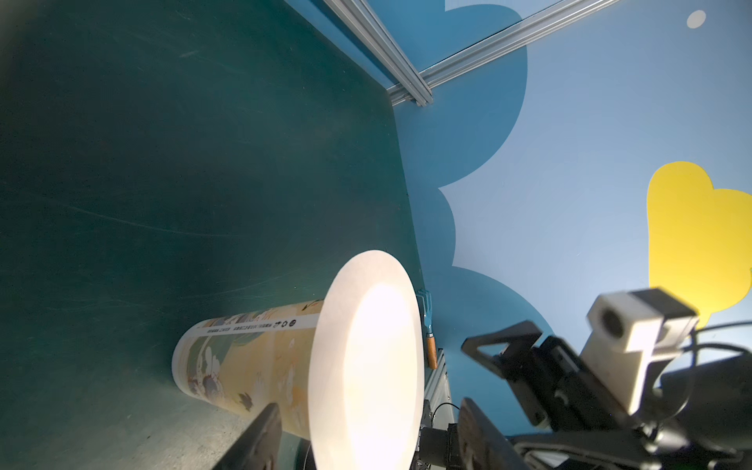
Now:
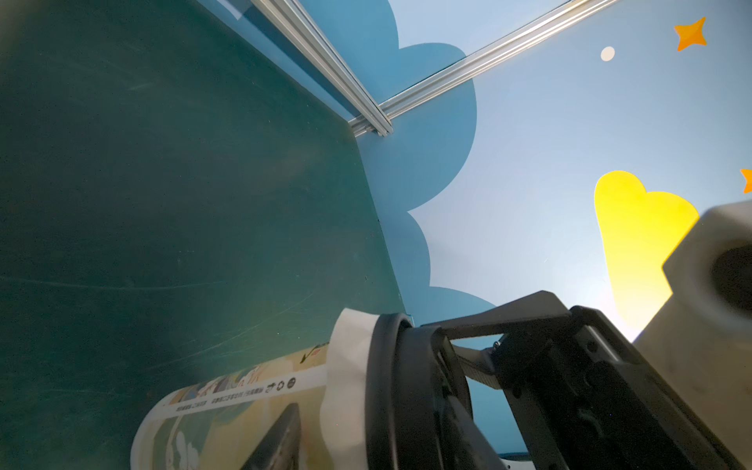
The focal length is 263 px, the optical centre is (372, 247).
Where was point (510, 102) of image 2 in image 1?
[566, 75]
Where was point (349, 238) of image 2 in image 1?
[373, 209]
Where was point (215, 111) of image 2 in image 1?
[252, 77]
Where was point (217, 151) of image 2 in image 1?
[252, 116]
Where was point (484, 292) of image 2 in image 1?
[507, 278]
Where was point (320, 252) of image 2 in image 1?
[342, 218]
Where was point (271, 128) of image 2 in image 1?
[304, 95]
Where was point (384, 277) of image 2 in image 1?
[405, 251]
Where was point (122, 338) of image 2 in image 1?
[167, 270]
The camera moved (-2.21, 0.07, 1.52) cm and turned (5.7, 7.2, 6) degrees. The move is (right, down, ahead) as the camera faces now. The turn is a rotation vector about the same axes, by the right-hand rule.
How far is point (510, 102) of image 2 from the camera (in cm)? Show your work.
Same point in image 1: (566, 75)
Lens distortion: small, but non-square pixels can throw off triangulation
Estimated depth: about 57.5 cm
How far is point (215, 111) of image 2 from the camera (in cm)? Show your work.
Same point in image 1: (252, 77)
Lens distortion: small, but non-square pixels can throw off triangulation
Estimated depth: about 25.2 cm
